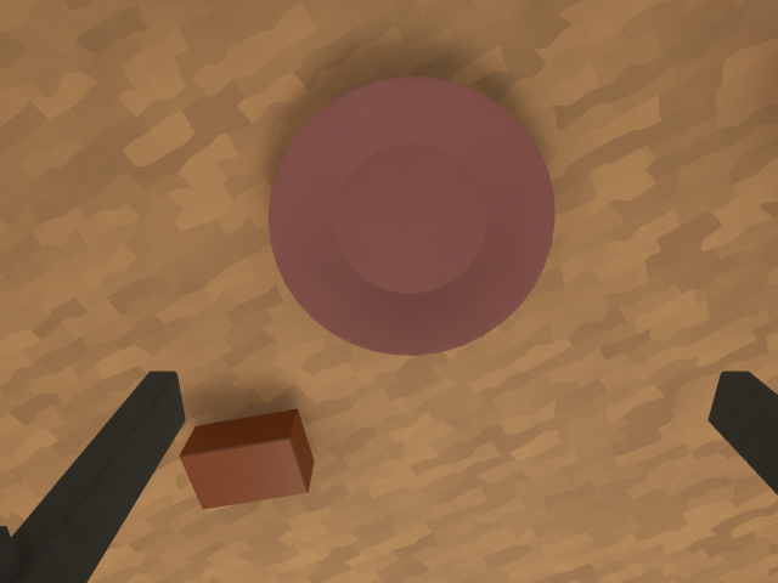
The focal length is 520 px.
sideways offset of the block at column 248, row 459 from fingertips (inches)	left 4.2
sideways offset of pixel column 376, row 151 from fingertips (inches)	left 0.7
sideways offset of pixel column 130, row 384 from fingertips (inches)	left 7.7
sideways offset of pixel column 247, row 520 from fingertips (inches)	left 5.0
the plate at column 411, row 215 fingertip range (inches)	9.3
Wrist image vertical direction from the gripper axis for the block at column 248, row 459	down
